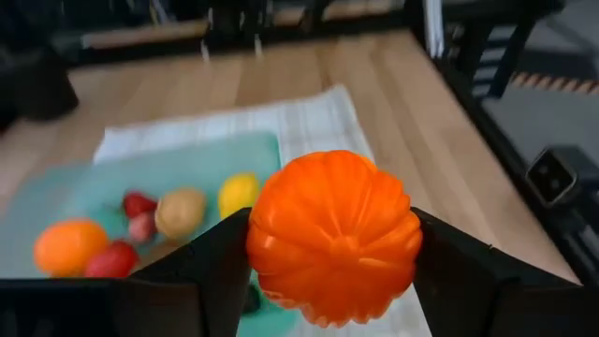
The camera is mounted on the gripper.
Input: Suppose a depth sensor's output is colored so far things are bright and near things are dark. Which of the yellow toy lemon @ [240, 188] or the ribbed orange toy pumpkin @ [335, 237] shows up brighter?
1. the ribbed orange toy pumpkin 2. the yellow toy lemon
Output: 2
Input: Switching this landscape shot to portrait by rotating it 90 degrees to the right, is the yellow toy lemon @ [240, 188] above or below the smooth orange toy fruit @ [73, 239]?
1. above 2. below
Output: 2
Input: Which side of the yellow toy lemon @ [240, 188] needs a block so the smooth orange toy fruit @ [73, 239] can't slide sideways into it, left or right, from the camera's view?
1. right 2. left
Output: 2
